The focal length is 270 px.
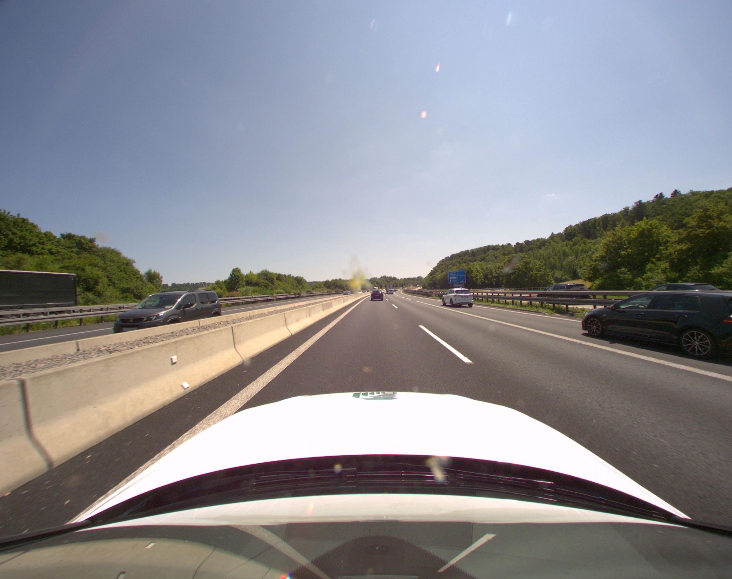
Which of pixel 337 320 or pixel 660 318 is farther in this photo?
pixel 337 320

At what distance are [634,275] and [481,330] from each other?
3297 cm

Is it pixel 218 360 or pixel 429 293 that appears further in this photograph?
pixel 429 293

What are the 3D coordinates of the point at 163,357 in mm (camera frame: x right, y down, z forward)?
(-3012, 994, 3978)

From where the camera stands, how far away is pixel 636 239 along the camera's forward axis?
105 feet

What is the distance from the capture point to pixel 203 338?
4.95 m

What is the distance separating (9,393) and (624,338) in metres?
11.4

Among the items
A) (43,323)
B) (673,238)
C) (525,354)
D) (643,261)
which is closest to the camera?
(525,354)

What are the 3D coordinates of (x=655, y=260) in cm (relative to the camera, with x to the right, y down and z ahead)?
(3025, -286, 2912)

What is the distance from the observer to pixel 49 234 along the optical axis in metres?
40.0

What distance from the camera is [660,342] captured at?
667 centimetres

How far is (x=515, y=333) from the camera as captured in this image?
30.7ft

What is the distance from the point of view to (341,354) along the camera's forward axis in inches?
260

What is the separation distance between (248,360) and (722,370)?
9.16 m

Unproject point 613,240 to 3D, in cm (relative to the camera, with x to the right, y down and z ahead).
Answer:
(3072, -597, 3472)

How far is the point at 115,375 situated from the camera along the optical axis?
3237 millimetres

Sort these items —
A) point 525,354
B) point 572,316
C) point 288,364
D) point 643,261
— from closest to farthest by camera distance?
1. point 288,364
2. point 525,354
3. point 572,316
4. point 643,261

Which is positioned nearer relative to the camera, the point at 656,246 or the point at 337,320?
the point at 337,320

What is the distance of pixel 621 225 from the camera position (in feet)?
118

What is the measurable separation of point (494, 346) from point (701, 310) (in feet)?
13.9

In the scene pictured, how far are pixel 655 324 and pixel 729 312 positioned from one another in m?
1.29

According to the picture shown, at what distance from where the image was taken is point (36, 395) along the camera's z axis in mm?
2476

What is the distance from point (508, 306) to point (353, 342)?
61.0 ft
